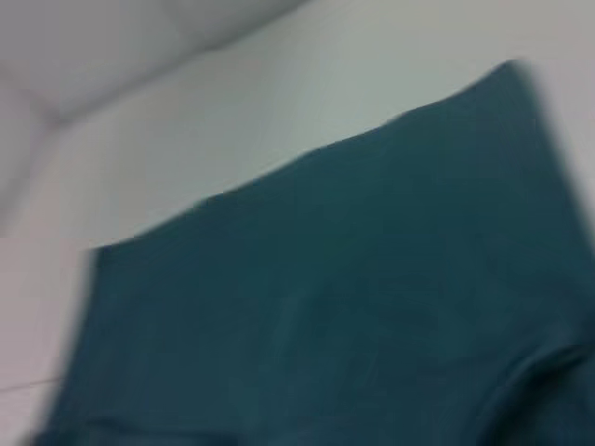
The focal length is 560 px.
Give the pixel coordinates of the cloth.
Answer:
[324,315]

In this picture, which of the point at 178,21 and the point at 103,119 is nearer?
the point at 178,21

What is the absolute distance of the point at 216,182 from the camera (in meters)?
0.67

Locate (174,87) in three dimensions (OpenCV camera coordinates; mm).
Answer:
(-218, -232, 956)

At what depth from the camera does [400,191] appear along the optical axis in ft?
1.52

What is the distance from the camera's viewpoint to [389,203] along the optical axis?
46.1 cm

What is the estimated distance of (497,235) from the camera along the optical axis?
0.38 metres

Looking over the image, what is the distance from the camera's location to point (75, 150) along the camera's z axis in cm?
104.4

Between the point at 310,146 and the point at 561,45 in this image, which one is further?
the point at 310,146

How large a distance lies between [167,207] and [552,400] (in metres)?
0.52

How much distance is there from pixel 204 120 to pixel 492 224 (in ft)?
1.70

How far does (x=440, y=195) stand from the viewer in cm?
43.6

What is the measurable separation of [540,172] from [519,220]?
0.04 m

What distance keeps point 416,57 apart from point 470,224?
253 millimetres

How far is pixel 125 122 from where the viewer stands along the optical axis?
996 mm

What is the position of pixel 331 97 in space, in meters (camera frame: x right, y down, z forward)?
(0.032, -0.145, 0.637)

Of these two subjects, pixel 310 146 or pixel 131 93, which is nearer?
pixel 310 146

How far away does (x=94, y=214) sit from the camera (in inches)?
32.53
